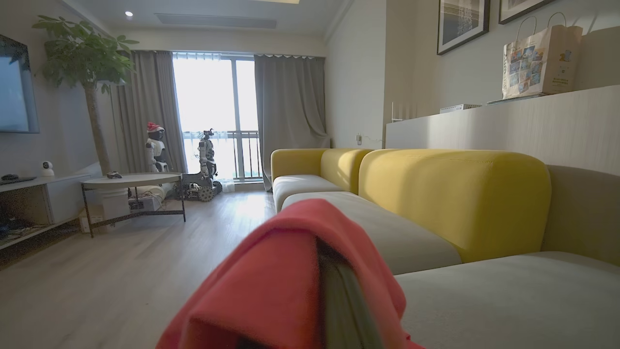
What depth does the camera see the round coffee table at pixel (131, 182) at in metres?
1.96 meters

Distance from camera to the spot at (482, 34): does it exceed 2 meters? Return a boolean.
false

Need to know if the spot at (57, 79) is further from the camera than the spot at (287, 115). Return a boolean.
false

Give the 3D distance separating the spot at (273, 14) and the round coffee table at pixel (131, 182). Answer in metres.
2.67 meters

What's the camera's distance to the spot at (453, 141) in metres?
1.26 meters

